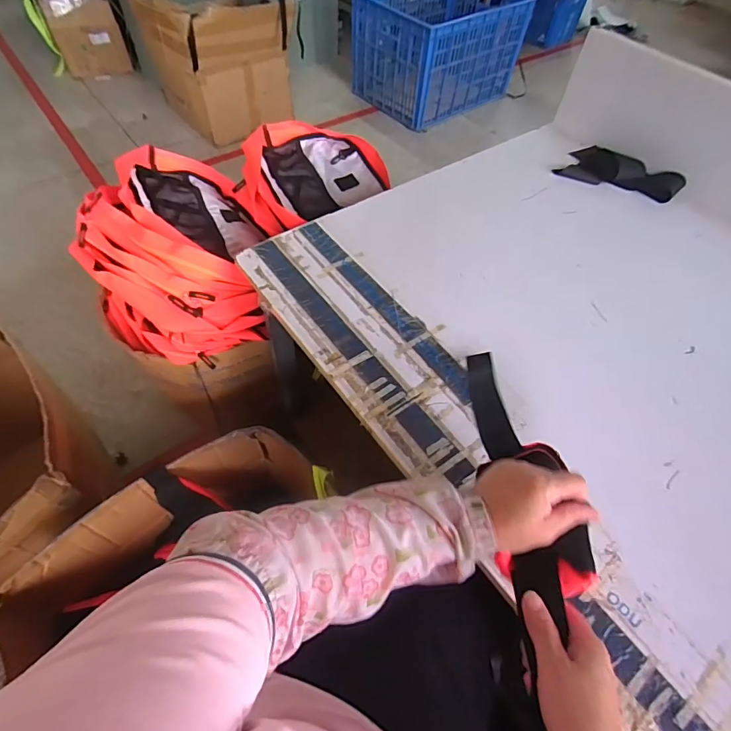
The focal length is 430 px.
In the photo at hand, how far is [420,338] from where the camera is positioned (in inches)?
26.41

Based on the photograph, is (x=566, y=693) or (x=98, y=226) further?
(x=98, y=226)

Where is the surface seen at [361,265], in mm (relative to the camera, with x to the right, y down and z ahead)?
(-8, -177, 765)

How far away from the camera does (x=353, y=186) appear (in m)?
1.027

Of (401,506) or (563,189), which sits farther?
(563,189)

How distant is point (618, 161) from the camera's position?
94.2 cm

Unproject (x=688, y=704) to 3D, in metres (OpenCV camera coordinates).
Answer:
(0.322, 0.338, 0.429)

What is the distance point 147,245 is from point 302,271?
285 mm

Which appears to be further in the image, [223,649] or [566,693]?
[566,693]

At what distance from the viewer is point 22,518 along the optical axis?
754 mm

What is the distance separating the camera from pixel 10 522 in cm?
73.5

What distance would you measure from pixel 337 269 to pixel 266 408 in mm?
546

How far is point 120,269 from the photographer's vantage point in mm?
807

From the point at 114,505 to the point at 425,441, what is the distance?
596mm

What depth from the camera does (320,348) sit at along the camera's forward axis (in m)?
0.649

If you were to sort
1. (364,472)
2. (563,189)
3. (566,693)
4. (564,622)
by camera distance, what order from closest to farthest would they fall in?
(566,693)
(564,622)
(563,189)
(364,472)

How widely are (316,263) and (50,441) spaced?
0.591 metres

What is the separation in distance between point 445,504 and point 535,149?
0.968 meters

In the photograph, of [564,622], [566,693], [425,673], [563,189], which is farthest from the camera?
[563,189]

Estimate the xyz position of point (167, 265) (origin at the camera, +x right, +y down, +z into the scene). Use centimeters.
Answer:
(-35.2, -17.9, 76.7)

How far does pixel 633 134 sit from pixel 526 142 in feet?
0.774

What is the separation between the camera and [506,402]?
2.018 feet

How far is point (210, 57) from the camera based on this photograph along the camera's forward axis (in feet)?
7.230
